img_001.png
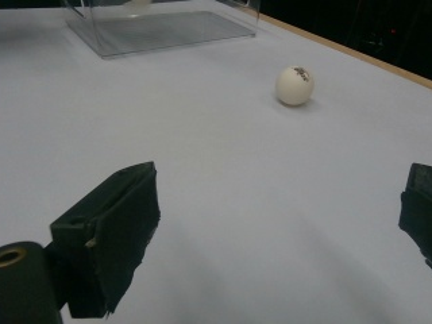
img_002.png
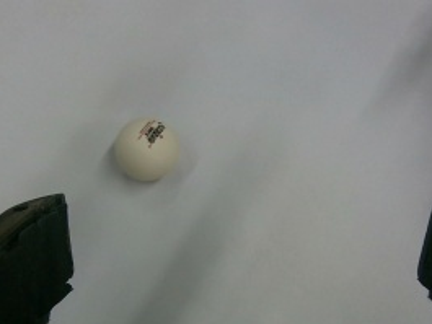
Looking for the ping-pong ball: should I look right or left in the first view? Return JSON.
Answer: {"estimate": "right"}
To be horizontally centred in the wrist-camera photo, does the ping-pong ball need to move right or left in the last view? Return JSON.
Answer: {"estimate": "right"}
